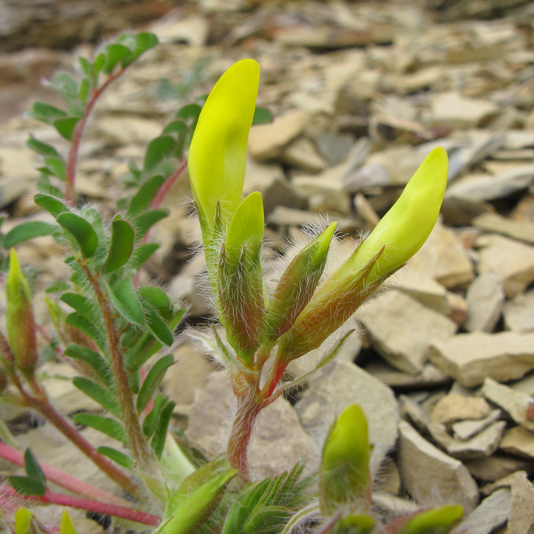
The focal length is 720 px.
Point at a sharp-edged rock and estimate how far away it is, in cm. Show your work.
Location: (346, 394)
Endpoints: (308, 388), (396, 426)
Span in the image = sqrt((396 - 308)**2 + (426 - 388)**2) = 96 px
Real span ~ 1.5 cm
Distance from the camera = focal length * real span / span in the image = 720 * 1.5 / 96 = 11.2 cm
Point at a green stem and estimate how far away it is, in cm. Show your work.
Location: (122, 383)
Endpoints: (81, 262), (146, 471)
Span in the image = sqrt((146 - 81)**2 + (471 - 262)**2) = 219 px
Real span ~ 2.8 cm
Distance from the camera = focal length * real span / span in the image = 720 * 2.8 / 219 = 9.2 cm
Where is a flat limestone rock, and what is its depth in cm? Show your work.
Location: (266, 433)
Endpoints: (192, 406), (318, 460)
Span in the image = sqrt((318 - 192)**2 + (460 - 406)**2) = 137 px
Real span ~ 2.1 cm
Distance from the camera = focal length * real span / span in the image = 720 * 2.1 / 137 = 11.0 cm
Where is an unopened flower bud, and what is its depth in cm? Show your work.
Location: (371, 259)
Endpoints: (284, 361), (446, 153)
Span in the image = sqrt((446 - 284)**2 + (361 - 153)**2) = 264 px
Real span ~ 2.9 cm
Distance from the camera = focal length * real span / span in the image = 720 * 2.9 / 264 = 7.9 cm
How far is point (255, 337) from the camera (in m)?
0.080
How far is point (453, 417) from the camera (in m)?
0.113
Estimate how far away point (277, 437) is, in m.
0.111
